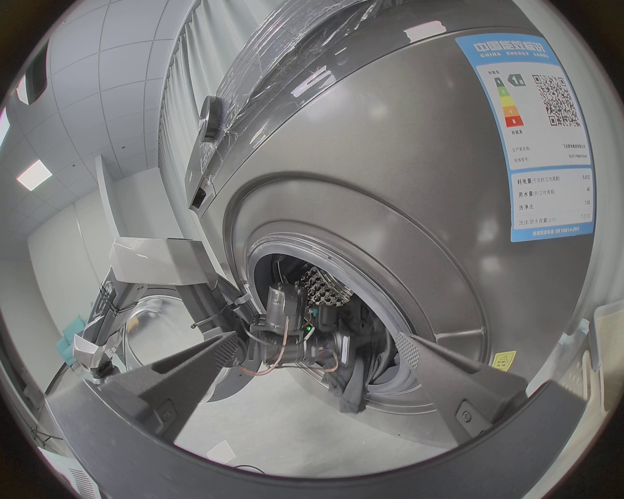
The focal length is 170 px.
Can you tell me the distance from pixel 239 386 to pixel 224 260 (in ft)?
1.207

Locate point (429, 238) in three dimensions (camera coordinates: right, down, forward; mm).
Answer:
(72, -6, 91)

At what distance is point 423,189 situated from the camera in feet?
0.260

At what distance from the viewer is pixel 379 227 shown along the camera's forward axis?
11.2cm

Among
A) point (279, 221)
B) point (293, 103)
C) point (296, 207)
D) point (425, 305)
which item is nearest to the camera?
point (293, 103)

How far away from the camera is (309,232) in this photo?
163 mm

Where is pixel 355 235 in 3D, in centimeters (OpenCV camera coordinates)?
(3.4, -1.0, 13.0)

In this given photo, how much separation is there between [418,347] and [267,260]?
0.262 m

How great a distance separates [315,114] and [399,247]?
10.7cm

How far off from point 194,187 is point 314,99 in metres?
0.306

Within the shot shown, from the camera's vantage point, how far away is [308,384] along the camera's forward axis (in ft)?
1.526

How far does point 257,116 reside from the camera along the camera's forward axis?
0.117 metres

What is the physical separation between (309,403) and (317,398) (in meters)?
0.039

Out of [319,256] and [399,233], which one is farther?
[319,256]

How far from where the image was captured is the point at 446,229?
0.081m

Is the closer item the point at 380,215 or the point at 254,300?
the point at 380,215

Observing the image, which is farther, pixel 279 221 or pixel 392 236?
pixel 279 221

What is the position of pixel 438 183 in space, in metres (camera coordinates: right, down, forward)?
(0.067, -0.034, 0.073)

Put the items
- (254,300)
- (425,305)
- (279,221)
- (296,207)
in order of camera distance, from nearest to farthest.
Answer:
(425,305) < (296,207) < (279,221) < (254,300)

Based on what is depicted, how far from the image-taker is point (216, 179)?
0.694 ft

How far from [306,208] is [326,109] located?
0.267 ft

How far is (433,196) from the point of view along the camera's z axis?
7.8cm

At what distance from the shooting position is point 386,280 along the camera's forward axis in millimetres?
132
